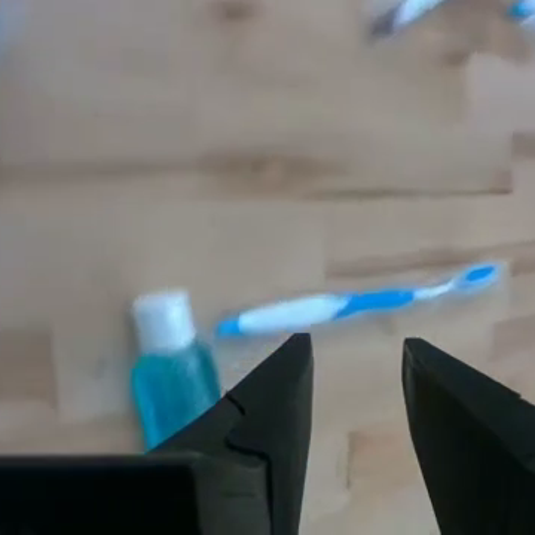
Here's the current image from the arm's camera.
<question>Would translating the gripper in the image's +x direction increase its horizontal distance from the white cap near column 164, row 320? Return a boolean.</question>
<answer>true</answer>
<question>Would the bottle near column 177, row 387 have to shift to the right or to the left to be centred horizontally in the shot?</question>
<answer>right</answer>
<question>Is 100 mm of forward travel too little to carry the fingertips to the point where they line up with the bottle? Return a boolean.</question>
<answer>false</answer>
